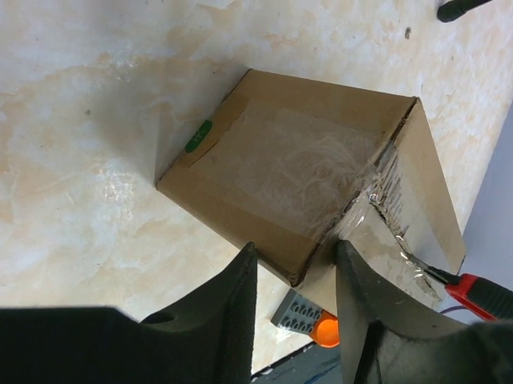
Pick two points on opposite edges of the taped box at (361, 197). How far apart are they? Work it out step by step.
Real size ≈ 19.0 cm
Opposite edges: (225, 98), (458, 268)
Apparent size = sqrt((458 - 225)^2 + (268 - 98)^2) = 288 px
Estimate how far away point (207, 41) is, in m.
0.200
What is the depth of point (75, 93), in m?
0.164
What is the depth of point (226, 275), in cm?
10.4
